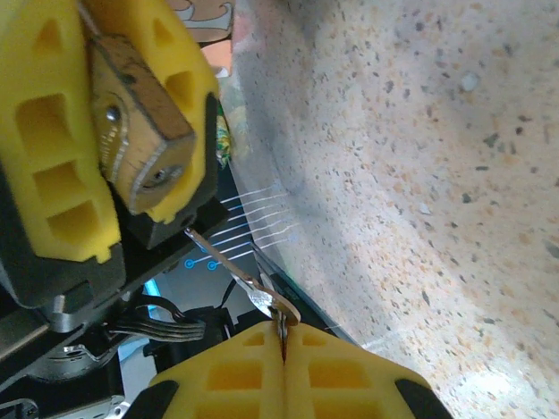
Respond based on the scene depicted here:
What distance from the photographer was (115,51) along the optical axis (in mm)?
65

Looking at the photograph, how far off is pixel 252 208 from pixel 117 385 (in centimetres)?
32.0

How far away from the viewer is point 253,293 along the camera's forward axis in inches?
3.59

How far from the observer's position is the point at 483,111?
0.075 m

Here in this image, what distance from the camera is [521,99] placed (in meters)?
0.065

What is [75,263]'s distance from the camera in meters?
0.082

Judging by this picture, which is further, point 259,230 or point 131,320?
point 259,230

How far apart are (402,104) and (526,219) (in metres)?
0.046

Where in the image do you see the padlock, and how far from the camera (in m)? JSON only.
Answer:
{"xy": [136, 111], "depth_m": 0.063}

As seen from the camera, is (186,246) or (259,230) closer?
(186,246)

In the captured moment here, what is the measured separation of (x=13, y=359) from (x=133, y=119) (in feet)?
0.259

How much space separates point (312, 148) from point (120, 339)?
0.412ft

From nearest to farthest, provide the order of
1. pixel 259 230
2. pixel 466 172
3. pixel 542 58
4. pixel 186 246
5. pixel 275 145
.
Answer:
pixel 542 58 < pixel 466 172 < pixel 186 246 < pixel 275 145 < pixel 259 230

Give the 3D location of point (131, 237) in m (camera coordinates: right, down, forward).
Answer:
(-0.048, 0.009, 0.113)

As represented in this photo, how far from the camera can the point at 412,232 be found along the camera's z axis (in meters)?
0.117

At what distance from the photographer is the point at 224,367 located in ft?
0.234

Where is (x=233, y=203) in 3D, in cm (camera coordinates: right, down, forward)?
(-8.7, -1.2, 67.2)

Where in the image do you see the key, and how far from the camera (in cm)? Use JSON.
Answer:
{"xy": [261, 294], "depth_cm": 8.9}

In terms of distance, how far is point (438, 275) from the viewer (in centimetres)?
11.1
